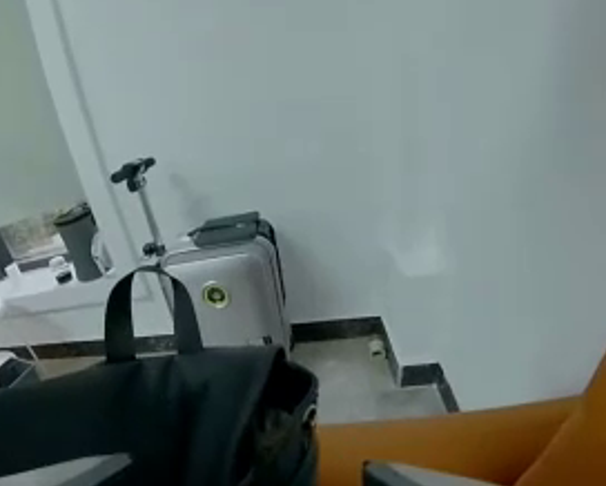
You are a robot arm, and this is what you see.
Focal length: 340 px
pixel <417, 21> observed depth	846 mm.
pixel <489, 264> distance from lens	742 mm.
pixel <47, 255> z distance from camera	1504 mm.
range to pixel <517, 449>	304 mm.
pixel <237, 52> observed depth	973 mm.
depth to pixel <67, 199>	1244 mm.
camera depth of pixel <408, 391>	1087 mm.
